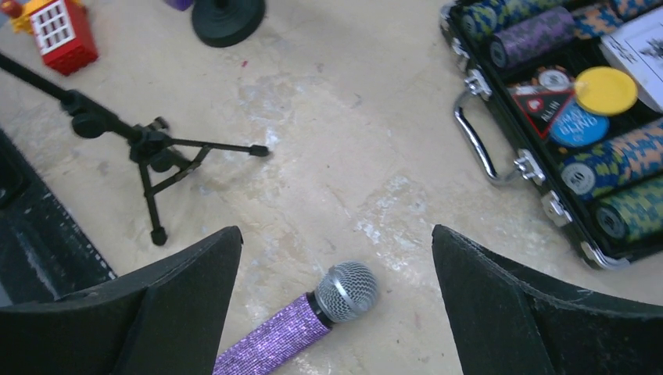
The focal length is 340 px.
fingertips to the small black tripod stand at (95, 121): 22.7 cm
the purple microphone at (344, 297) offset from the gripper tips along pointing direction: 4.9 cm
left/right shift for the purple microphone at (344, 297): 0.8 cm to the right
